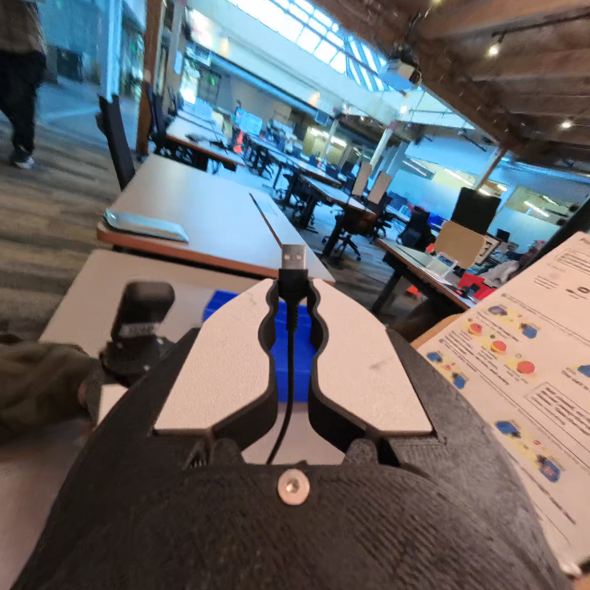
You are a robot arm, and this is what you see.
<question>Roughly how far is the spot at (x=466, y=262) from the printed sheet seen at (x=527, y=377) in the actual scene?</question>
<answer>1.68 meters</answer>
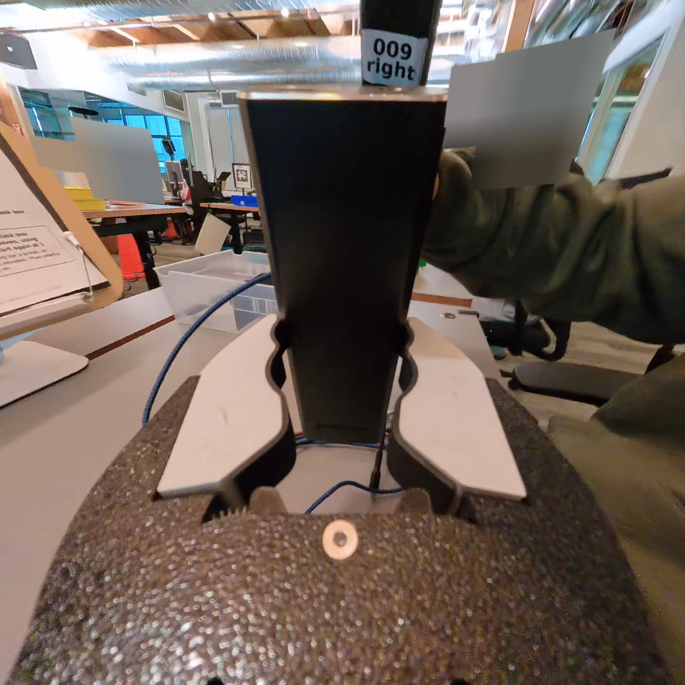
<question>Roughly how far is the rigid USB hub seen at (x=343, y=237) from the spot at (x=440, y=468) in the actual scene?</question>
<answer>0.07 meters</answer>
